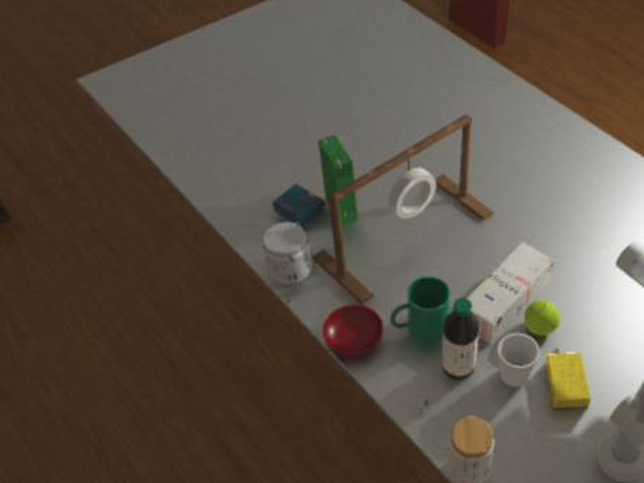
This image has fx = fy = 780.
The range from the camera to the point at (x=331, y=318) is 1.5 meters.
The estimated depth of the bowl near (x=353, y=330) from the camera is 1.5 meters.
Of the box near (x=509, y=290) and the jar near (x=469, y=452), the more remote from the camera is the box.
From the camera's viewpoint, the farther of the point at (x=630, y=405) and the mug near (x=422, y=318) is the mug near (x=422, y=318).
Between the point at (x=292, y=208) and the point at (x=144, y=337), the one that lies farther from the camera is the point at (x=144, y=337).
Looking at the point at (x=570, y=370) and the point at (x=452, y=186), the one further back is the point at (x=452, y=186).
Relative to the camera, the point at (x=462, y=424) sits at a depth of 1.2 meters.
